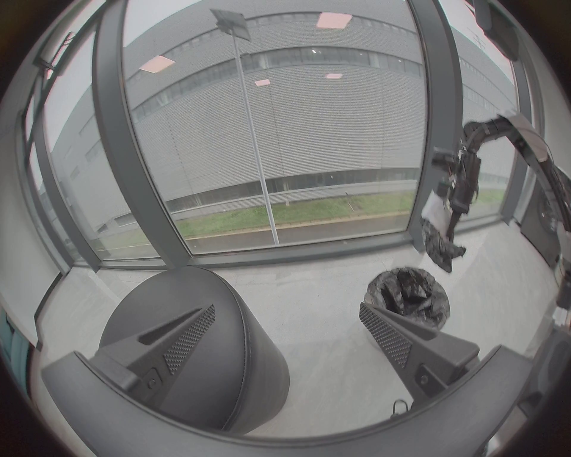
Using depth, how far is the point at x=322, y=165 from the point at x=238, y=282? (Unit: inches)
It's about 27.6 inches.
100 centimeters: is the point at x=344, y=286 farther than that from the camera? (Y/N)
N
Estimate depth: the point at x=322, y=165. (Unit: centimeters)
Roughly 63.6 centimeters from the viewpoint.
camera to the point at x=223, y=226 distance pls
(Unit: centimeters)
It's 80.2 centimeters away.
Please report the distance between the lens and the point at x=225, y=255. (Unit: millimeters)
Close to 884 millimeters.
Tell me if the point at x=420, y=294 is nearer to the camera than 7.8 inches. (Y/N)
N
